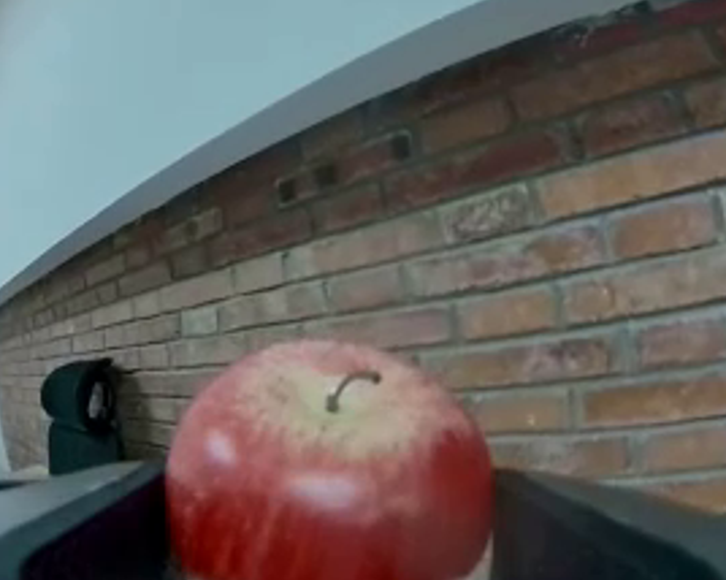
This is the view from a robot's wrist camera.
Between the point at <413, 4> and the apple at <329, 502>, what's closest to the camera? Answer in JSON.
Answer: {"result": "apple at <329, 502>"}
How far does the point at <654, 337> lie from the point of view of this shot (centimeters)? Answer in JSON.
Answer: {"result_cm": 38.5}
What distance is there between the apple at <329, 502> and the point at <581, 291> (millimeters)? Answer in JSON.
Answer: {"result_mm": 436}
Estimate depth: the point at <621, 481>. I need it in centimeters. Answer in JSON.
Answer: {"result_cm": 40.3}
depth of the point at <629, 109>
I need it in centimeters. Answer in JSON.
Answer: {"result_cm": 37.9}
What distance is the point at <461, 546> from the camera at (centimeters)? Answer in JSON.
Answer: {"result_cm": 7.1}
